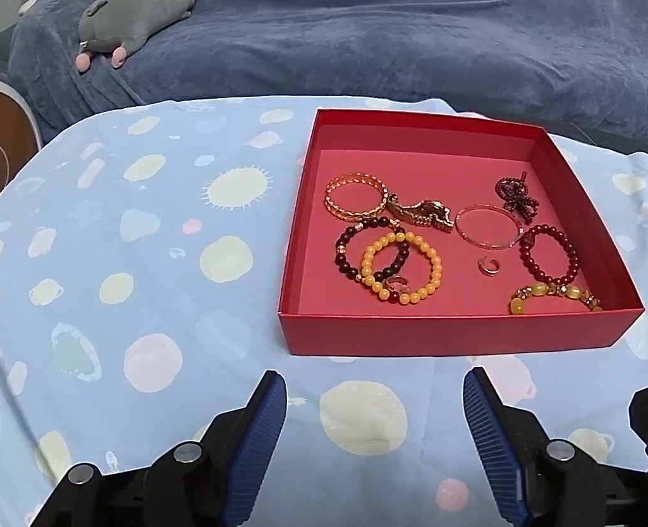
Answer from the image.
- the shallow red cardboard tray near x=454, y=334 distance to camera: 8.6 in
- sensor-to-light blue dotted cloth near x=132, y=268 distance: 12.1 in
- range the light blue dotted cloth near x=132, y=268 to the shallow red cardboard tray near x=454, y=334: 10.3 in
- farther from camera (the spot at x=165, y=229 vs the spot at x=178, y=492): the spot at x=165, y=229
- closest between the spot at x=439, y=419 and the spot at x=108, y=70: the spot at x=439, y=419
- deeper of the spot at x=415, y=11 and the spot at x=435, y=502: the spot at x=415, y=11
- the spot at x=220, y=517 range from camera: 2.5 in
